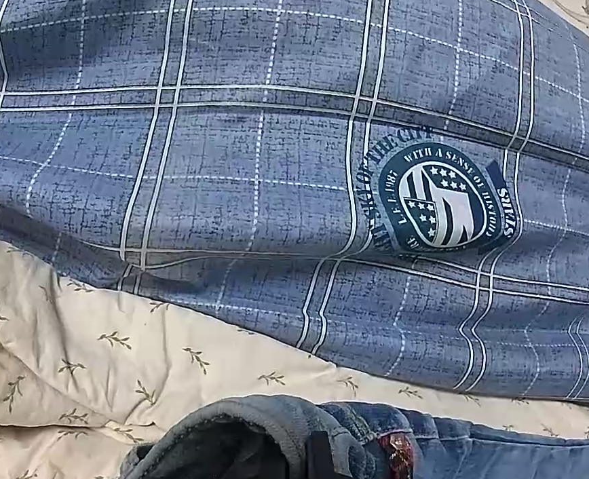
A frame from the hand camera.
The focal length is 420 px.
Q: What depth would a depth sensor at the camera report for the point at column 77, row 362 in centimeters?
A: about 26.4 centimetres
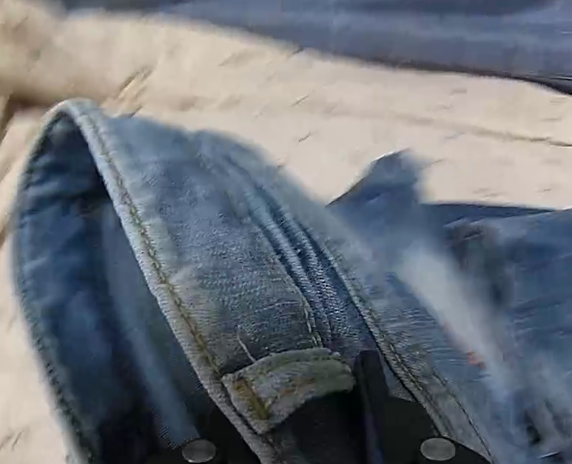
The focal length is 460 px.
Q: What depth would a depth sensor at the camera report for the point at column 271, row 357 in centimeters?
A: about 10.7 centimetres
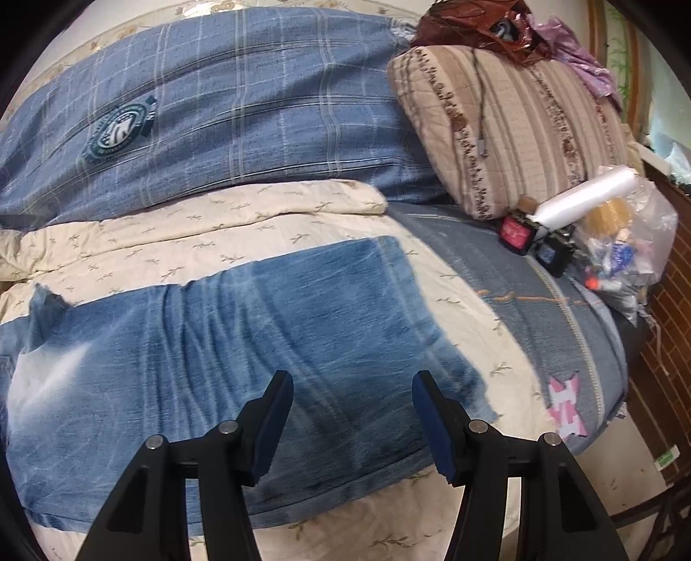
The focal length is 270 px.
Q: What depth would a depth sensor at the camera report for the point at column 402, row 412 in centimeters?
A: about 15.4 centimetres
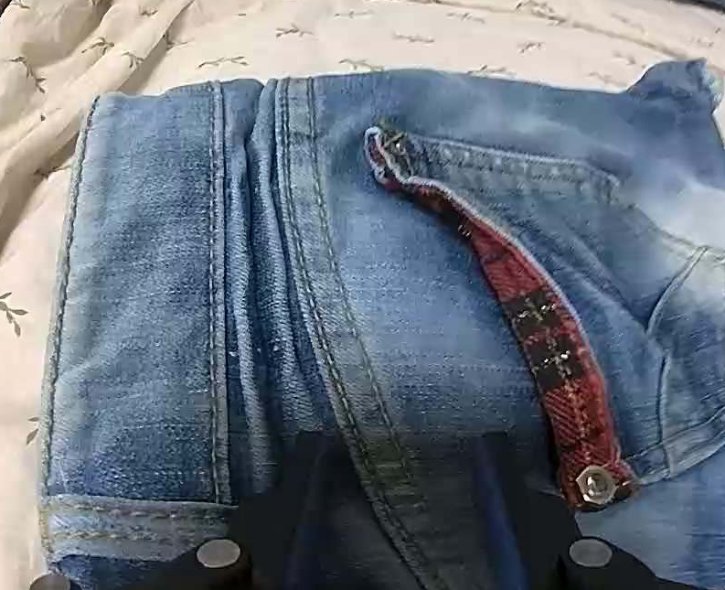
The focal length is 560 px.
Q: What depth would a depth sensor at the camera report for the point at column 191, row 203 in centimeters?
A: about 14.1 centimetres
